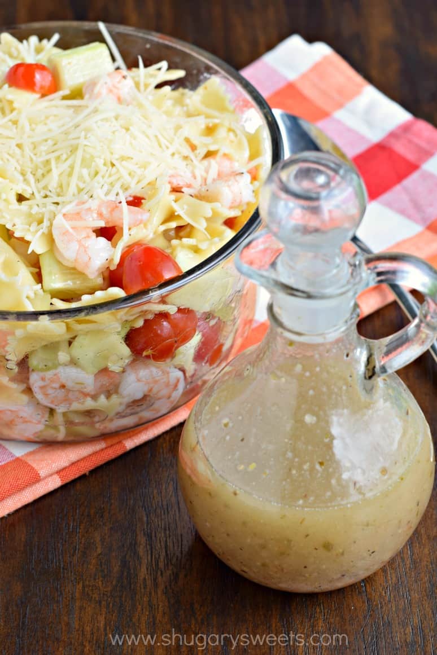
The cherry tomato at (162, 334) closer than 26 centimetres to the lens? Return a boolean.
false
Range to the cooked shrimp at (84, 236) in centimeters? Number only.
57.1
Give me the depth of the cucumber chunk at (65, 279). (Unit: centimeters) Number only.
57.4
what's the real distance the spot at pixel (157, 221) to the cooked shrimp at (84, 236)
(Unit: centimeters) Number only.
4.0
The cucumber chunk at (65, 279) from the cherry tomato at (162, 334), distance in centimeters? Number only.
5.0
How far does the spot at pixel (1, 303) lie from the point of view of this shot in centimeters? Number only.
56.2
Range to the spot at pixel (157, 221) in centimeters? Number only.
59.7
What's the range from the camera to the spot at pixel (157, 129) in centimeters? Number only.
61.8
